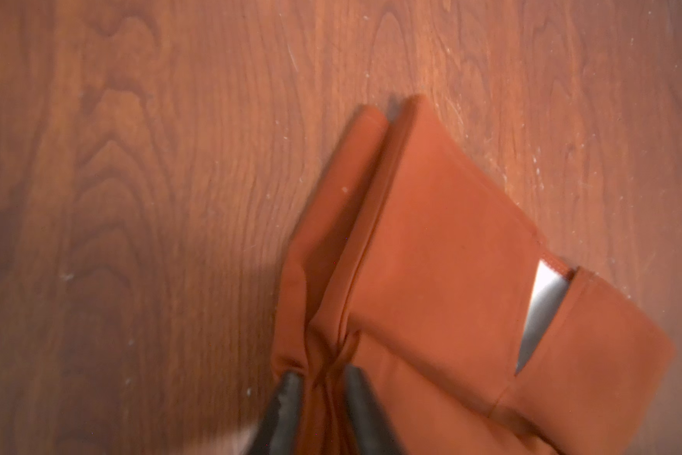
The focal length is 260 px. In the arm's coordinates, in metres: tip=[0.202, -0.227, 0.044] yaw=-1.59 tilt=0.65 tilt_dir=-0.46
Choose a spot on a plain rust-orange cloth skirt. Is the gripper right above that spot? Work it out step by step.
Plain rust-orange cloth skirt: at (417, 253)
Where the gripper would land: (321, 369)
Gap right in the picture ≈ 0.055 m
Gap up in the picture ≈ 0.043 m
Picture right, in the arm's axes = (cos(yaw), sin(yaw)) = (cos(-1.59), sin(-1.59)) = (-0.019, -1.000)
Picture up, in the arm's axes = (-sin(yaw), cos(yaw)) = (1.000, -0.019)
Move = gap right × picture right + gap up × picture up = 0.055 × (-0.019, -1.000) + 0.043 × (1.000, -0.019) = (0.042, -0.056) m
Goal = tip + move = (0.202, -0.227) + (0.042, -0.056) = (0.244, -0.283) m
Distance to move = √(0.042² + (-0.056)²) = 0.070 m
Lined up (within 0.02 m)? 0.070 ≥ 0.02, so no
